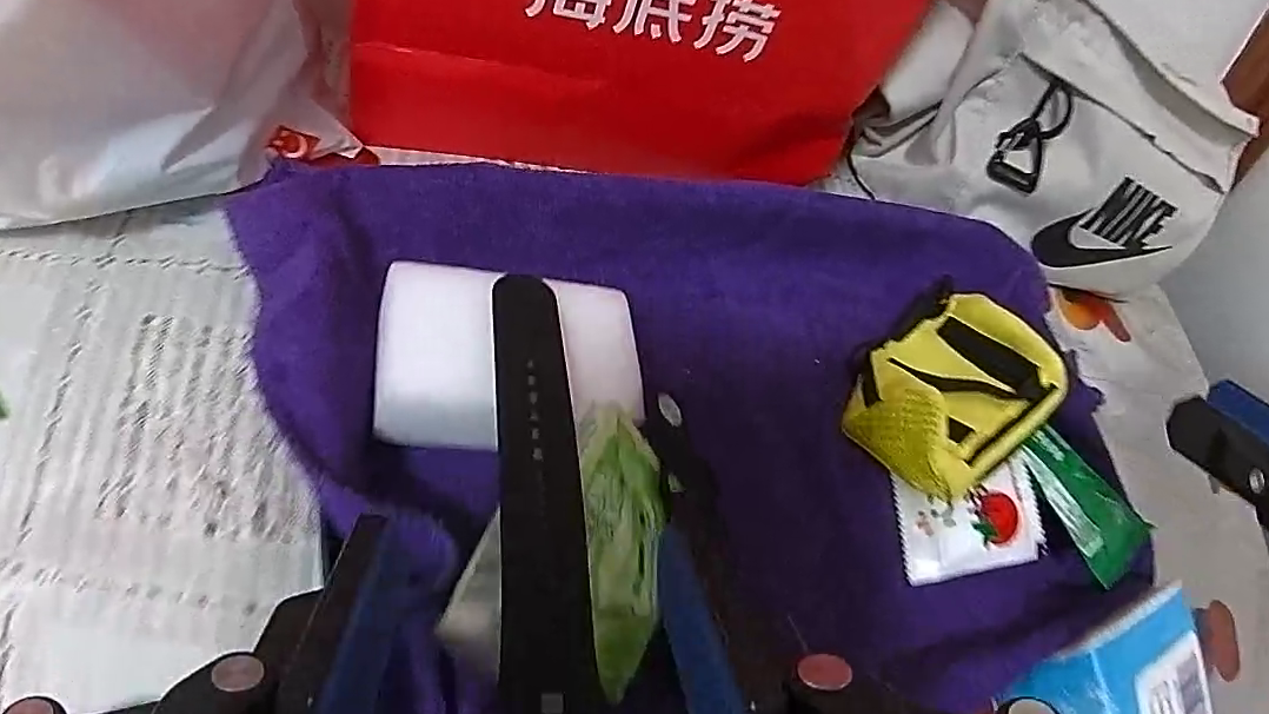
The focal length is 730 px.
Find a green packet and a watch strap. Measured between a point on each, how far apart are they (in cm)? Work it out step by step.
Green packet: pixel (619, 535), depth ≈ 17.9 cm
Watch strap: pixel (537, 476), depth ≈ 18.0 cm
Gap in the image plane ≈ 2.6 cm
Depth gap = 18.0 − 17.9 = 0.1 cm
Distance = √(gap in the image plane² + depth gap²) = √(2.6² + 0.1²) = 2.6 cm
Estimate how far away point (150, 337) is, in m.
0.23
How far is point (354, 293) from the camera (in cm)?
21.9
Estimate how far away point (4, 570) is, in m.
0.17
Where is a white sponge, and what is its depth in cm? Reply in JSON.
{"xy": [438, 357], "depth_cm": 20.6}
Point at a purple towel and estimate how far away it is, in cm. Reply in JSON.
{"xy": [778, 288], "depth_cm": 30.1}
